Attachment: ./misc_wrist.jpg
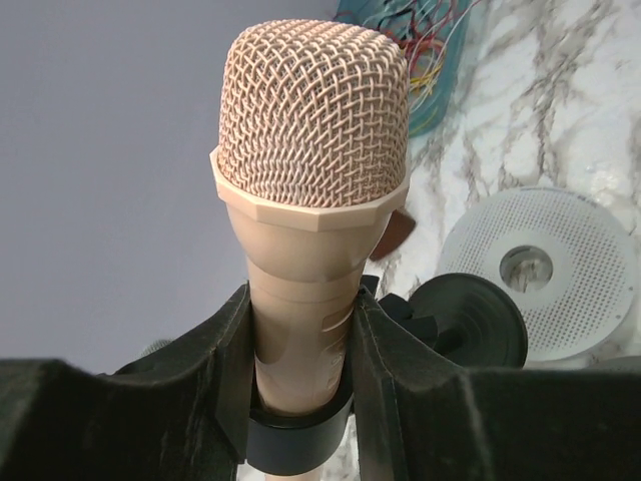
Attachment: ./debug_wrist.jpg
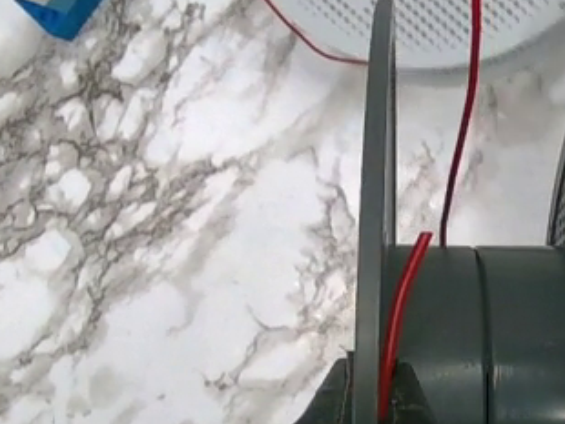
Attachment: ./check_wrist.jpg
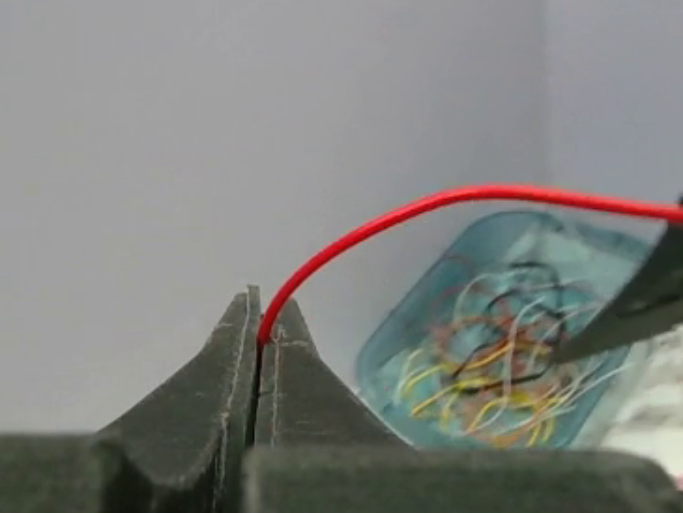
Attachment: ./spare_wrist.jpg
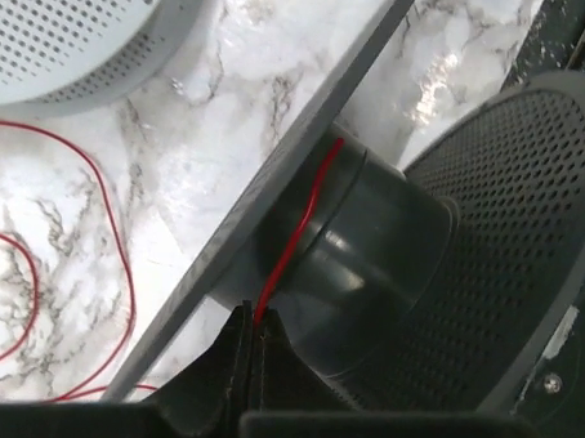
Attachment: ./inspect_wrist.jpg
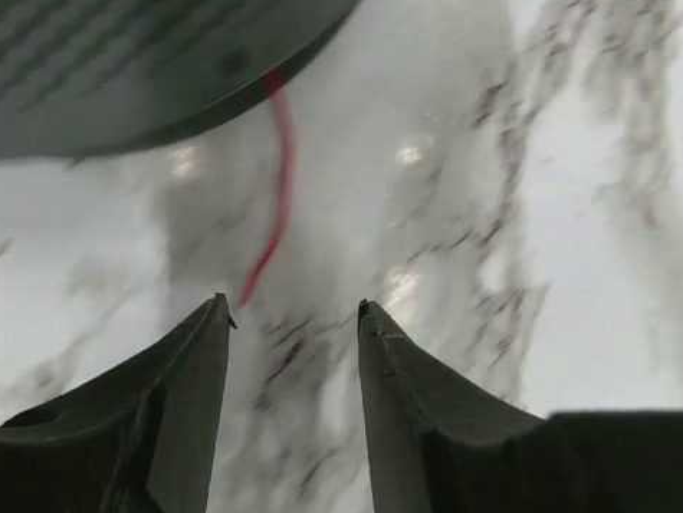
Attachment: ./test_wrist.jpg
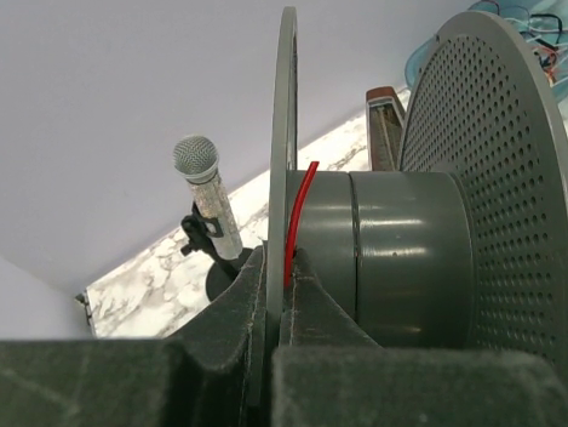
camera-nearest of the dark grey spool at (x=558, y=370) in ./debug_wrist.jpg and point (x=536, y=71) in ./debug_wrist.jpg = The dark grey spool at (x=558, y=370) in ./debug_wrist.jpg.
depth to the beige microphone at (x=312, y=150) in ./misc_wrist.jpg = 0.074 m.
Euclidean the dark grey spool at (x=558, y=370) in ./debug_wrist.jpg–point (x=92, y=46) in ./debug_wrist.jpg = 0.380 m.
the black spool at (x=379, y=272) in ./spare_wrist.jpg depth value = 0.162 m.
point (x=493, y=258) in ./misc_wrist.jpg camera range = 0.461 m.
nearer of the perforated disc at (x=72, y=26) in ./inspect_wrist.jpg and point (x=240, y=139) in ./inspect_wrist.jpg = The perforated disc at (x=72, y=26) in ./inspect_wrist.jpg.
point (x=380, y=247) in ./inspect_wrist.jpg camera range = 0.175 m.
